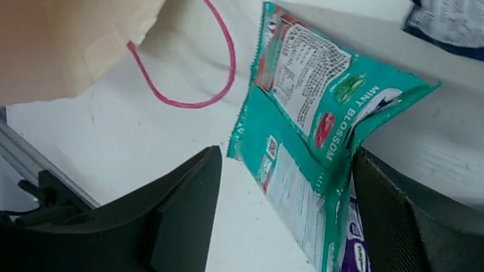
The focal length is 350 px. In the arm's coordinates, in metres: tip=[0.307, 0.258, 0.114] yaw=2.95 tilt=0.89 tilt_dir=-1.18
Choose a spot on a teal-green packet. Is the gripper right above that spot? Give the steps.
Teal-green packet: at (319, 95)
Spot straight below the gripper: (326, 130)
Offset right in the picture ≈ -0.011 m
Offset up in the picture ≈ 0.015 m
Picture right, in the arm's axes = (cos(yaw), sin(yaw)) = (cos(2.95), sin(2.95)) = (-0.982, 0.190)
Picture up, in the arm's axes = (-sin(yaw), cos(yaw)) = (-0.190, -0.982)
Move = offset right × picture right + offset up × picture up = -0.011 × (-0.982, 0.190) + 0.015 × (-0.190, -0.982) = (0.008, -0.017) m
Target = tip + move = (0.307, 0.258) + (0.008, -0.017) = (0.315, 0.241) m
Length of the move = √(0.008² + (-0.017)²) = 0.019 m
Lined up (within 0.02 m)? 0.019 < 0.02, so yes
